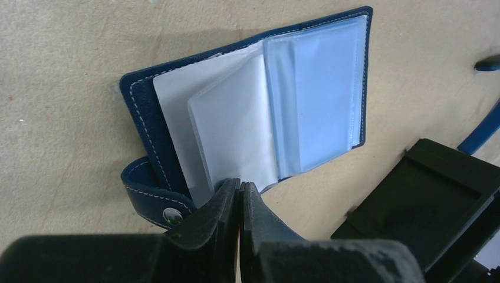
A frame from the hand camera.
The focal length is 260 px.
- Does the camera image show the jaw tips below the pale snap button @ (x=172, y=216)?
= no
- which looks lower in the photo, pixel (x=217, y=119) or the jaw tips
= the jaw tips
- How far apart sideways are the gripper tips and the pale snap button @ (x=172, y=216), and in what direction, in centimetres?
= left by 2.7
